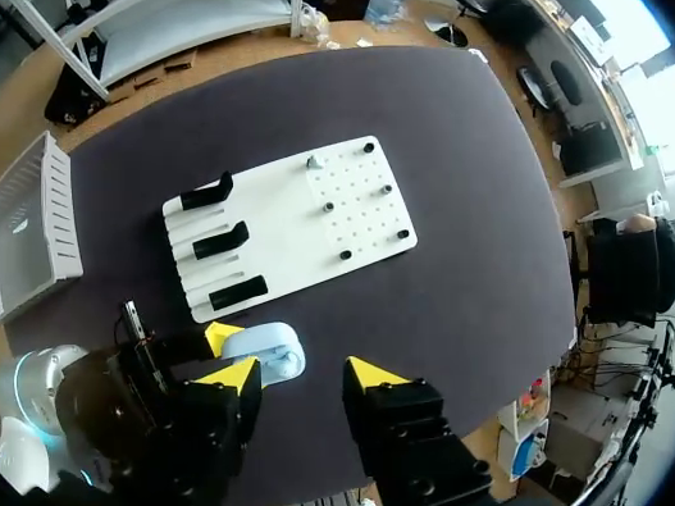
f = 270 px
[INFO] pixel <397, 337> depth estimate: 0.337 meters.
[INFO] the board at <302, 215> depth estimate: 0.320 meters.
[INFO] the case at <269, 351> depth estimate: 0.155 meters.
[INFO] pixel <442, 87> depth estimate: 0.393 meters.
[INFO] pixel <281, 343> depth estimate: 0.147 meters.
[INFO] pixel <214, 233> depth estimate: 0.299 meters.
